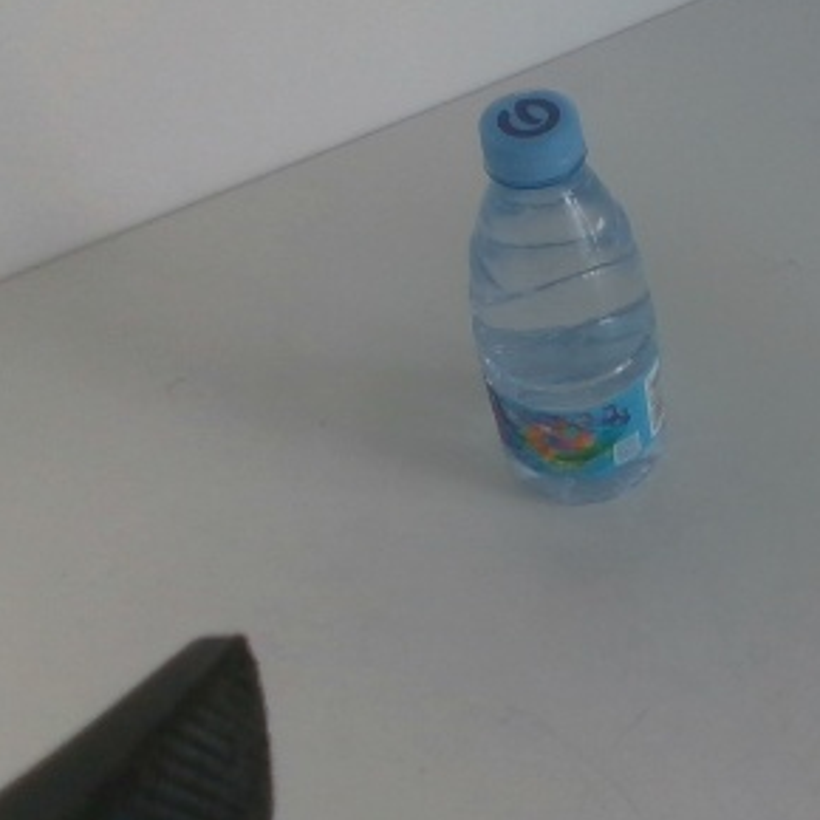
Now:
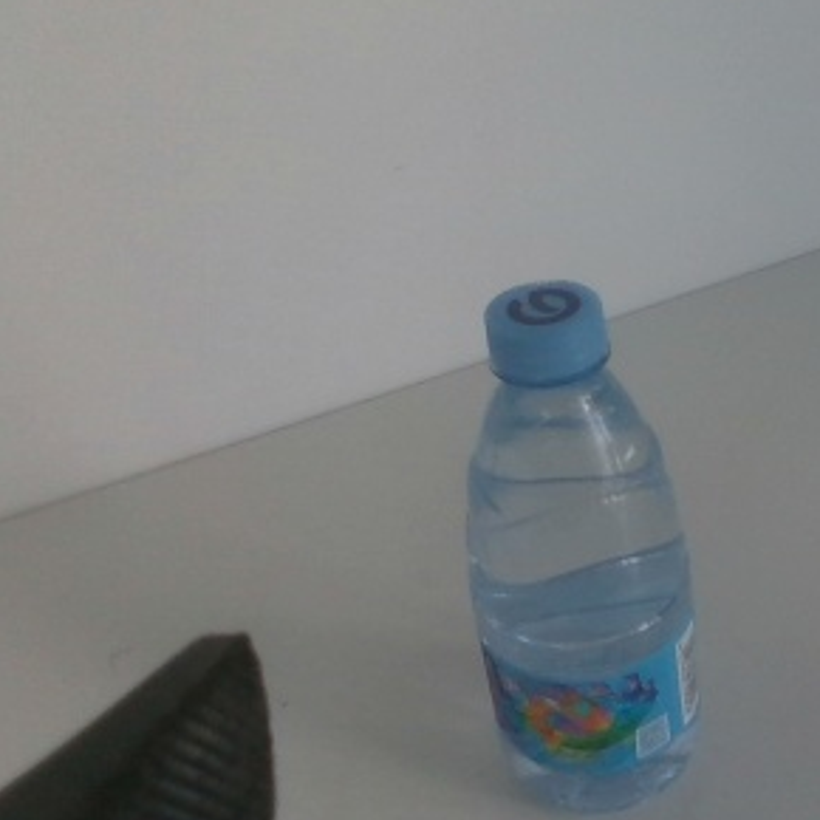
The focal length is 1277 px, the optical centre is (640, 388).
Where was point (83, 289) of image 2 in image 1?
[87, 51]
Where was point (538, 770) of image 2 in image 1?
[535, 475]
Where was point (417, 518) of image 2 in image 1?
[414, 254]
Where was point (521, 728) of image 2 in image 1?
[521, 446]
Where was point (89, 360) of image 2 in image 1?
[100, 115]
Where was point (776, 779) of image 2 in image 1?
[728, 475]
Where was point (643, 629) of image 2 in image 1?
[619, 371]
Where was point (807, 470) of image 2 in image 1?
[758, 201]
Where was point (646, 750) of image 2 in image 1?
[622, 459]
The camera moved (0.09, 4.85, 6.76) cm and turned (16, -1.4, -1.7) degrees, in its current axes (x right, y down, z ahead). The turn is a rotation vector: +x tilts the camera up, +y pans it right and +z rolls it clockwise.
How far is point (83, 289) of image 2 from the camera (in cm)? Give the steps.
Match in image 1: (87, 51)
Lens distortion: small
Corrected for the turn = (87, 51) rotated by (-16, 1.4, 1.7) degrees = (147, 402)
Parallax in y = 402 - 289 = 113 px
Pixels from centre = 402 - 388 = 14 px
Depth = (focal length * move down - pixels from centre * move ahead) / parallax = (1277 * 4.85 - 14 * 6.76) / 113 = (6193.45 - 94.64) / 113 = 6098.81 / 113 = 54.0 cm
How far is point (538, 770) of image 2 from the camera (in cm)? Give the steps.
Match in image 1: (535, 475)
Lens distortion: small
Corrected for the turn = (535, 475) rotated by (-16, 1.4, 1.7) degrees = (553, 847)
Parallax in y = 847 - 770 = 77 px
Pixels from centre = 847 - 388 = 459 px
Depth = (focal length * move down - pixels from centre * move ahead) / parallax = (1277 * 4.85 - 459 * 6.76) / 77 = (6193.45 - 3102.84) / 77 = 3090.61 / 77 = 40.1 cm
